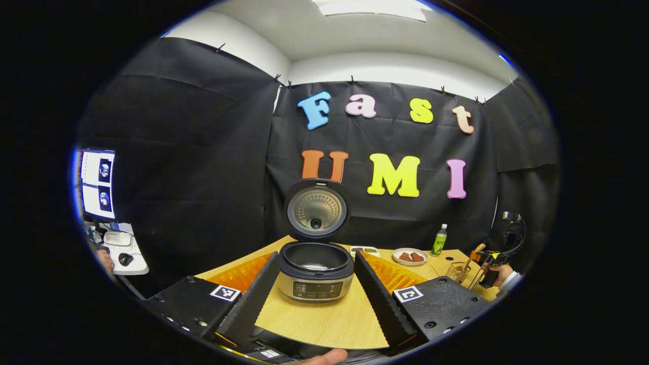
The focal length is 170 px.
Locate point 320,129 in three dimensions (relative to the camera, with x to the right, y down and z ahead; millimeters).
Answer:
(-26, -441, 1103)

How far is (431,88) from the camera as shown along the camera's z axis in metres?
0.894

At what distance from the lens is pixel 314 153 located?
3.571ft

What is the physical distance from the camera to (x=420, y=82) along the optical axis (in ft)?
3.073

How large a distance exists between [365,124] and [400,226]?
0.808m

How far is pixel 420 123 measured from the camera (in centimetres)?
92.8

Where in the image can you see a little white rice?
(317,266)

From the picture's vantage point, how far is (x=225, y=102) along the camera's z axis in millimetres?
748

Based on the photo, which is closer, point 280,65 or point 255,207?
point 255,207

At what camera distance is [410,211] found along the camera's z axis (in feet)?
2.968

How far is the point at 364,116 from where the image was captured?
1.034 m

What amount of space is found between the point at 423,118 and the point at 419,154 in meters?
0.325

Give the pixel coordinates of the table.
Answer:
[324,324]

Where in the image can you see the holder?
[458, 271]

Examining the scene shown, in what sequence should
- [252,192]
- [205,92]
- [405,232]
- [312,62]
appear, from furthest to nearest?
[312,62] > [252,192] > [405,232] > [205,92]

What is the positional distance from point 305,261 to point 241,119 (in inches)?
39.45

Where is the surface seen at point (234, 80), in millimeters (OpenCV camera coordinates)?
(-599, -782, 736)

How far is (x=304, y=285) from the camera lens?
299mm

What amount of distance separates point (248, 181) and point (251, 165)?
12.6cm

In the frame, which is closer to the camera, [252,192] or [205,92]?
[205,92]
